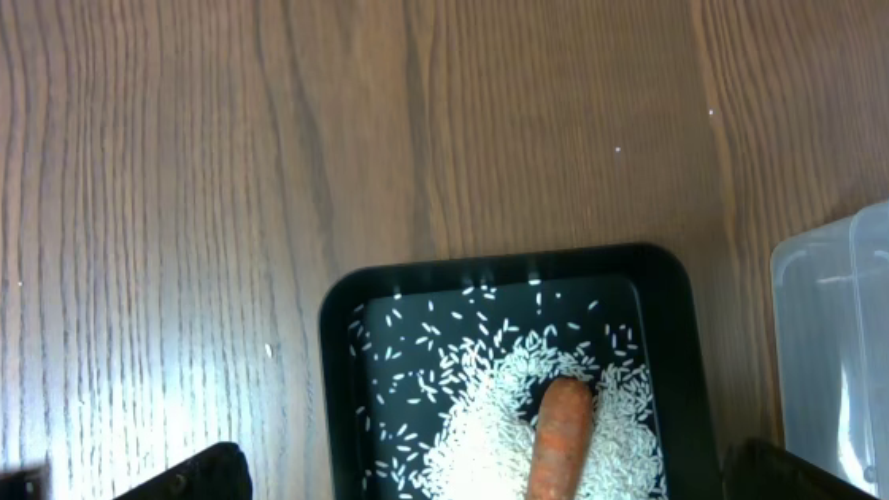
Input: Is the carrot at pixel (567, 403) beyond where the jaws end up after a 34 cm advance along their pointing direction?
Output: no
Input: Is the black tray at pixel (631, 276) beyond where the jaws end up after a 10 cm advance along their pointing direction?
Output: yes
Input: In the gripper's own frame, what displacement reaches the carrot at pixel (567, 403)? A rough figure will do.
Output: 0.04 m to the right; 0.10 m down; 0.14 m forward
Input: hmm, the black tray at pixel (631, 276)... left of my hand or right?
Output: right
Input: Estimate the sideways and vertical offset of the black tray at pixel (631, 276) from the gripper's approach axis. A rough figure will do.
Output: 0.09 m to the right; 0.05 m down
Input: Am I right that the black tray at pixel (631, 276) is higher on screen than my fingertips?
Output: yes
